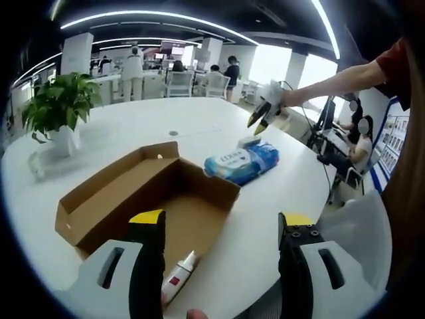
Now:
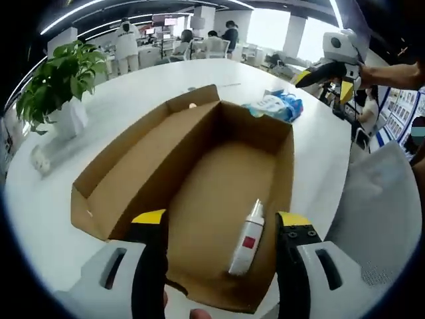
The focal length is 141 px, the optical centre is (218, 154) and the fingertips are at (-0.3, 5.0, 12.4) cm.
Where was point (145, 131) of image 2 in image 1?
[120, 171]
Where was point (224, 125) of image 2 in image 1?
[182, 179]
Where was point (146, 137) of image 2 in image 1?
[119, 178]
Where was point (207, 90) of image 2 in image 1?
[170, 146]
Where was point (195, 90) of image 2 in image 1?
[162, 143]
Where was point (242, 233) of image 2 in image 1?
[171, 273]
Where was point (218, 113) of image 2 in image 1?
[177, 168]
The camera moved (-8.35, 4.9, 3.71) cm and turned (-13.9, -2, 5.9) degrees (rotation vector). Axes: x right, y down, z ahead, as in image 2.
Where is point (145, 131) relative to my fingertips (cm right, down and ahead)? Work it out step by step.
Match in image 1: (120, 171)
Lens distortion: too large to triangulate
Estimated depth ≈ 27.9 cm
Right of the camera ≈ -16.2 cm
Down from the camera ≈ -5.1 cm
From the fingertips = (right, down, depth) - fingertips = (-16.2, -5.1, 27.9) - (-0.3, 5.0, 12.4) = (-15.9, -10.1, 15.5) cm
Between the fingers? no
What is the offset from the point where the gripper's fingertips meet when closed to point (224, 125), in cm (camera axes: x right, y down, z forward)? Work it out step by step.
Match in image 1: (182, 179)
Lens distortion: small
Corrected for the turn = (182, 179) rotated by (13.9, 2, -5.9) degrees = (189, 148)
Parallax in x = 189 - 224 = -35 px
Pixels from centre = 189 - 218 = -29 px
Depth = (focal length · move right - pixels from centre · move ahead) / parallax = (141 · (-8.35) - (-29) · 3.71) / (-35) = (-1177.35 - (-107.59)) / (-35) = -1069.76 / (-35) = 30.6 cm
Right of the camera = (x - centre x) · depth / focal length = (224 - 218) · 30.6 / 141 = 1.3 cm
Down from the camera = (y - centre y) · depth / focal length = (125 - 154) · 30.6 / 141 = -6.3 cm
From the fingertips = (right, down, depth) - fingertips = (1.3, -6.3, 30.6) - (-0.3, 5.0, 12.4) = (1.6, -11.3, 18.2) cm
Between the fingers? no
